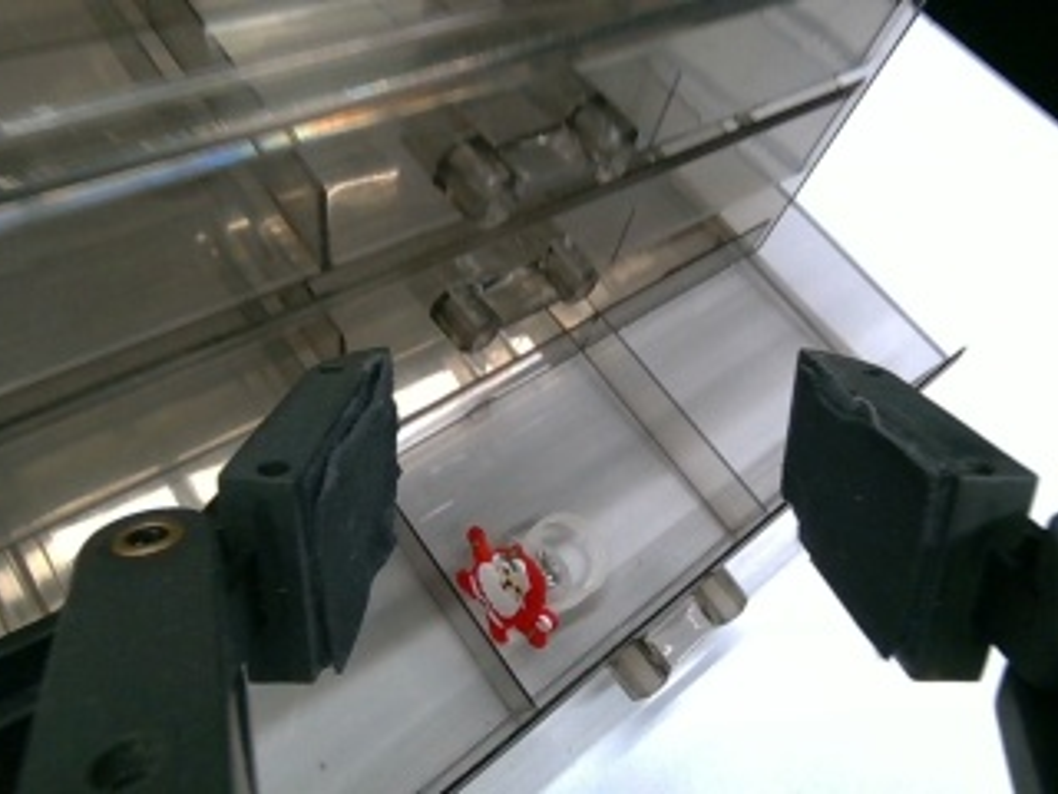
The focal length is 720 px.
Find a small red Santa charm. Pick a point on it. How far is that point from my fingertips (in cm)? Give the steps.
Where the fingertips would meet: pixel (609, 410), depth ~ 11.2 cm
Small red Santa charm: pixel (504, 580), depth ~ 14.9 cm
Ahead = object depth - fingertip depth = 14.9 - 11.2 = 3.7 cm
Right of the fingertips ~ -1.9 cm
Down from the fingertips ~ 3.6 cm
Straight-line distance = sqrt(ahead**2 + right**2 + down**2) = sqrt(3.7**2 + (-1.9)**2 + 3.6**2) = 5.5 cm
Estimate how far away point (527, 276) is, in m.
0.144
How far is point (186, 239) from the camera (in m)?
0.089
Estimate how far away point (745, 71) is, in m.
0.140
